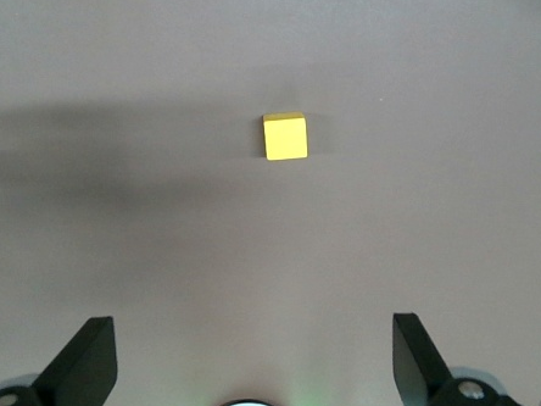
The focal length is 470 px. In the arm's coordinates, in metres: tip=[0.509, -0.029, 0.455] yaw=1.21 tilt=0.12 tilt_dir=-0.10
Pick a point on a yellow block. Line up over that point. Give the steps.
Yellow block: at (284, 128)
Spot straight below the gripper: (262, 115)
Gap right in the image ≈ 0.026 m
Gap up in the image ≈ -0.008 m
Image right, in the arm's axes = (cos(yaw), sin(yaw)) = (cos(1.21), sin(1.21)) = (0.353, 0.936)
Image up, in the arm's axes = (-sin(yaw), cos(yaw)) = (-0.936, 0.353)
Move = gap right × image right + gap up × image up = 0.026 × (0.353, 0.936) + (-0.008) × (-0.936, 0.353) = (0.017, 0.022) m
Goal = tip + move = (0.509, -0.029) + (0.017, 0.022) = (0.526, -0.007) m
Length of the move = √(0.017² + 0.022²) = 0.028 m
Already lined up (within 0.02 m)? 0.028 ≥ 0.02, so no
